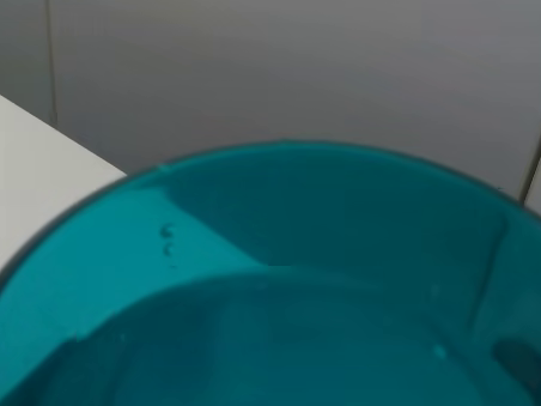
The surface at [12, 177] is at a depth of 37.5 centimetres.
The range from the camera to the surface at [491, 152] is 40.4 centimetres.
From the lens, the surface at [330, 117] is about 45.1 centimetres away.
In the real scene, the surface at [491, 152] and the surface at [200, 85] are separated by 20.0 centimetres, point to point.
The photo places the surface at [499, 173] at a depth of 40.7 centimetres.
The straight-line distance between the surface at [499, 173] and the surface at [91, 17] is 30.0 centimetres.
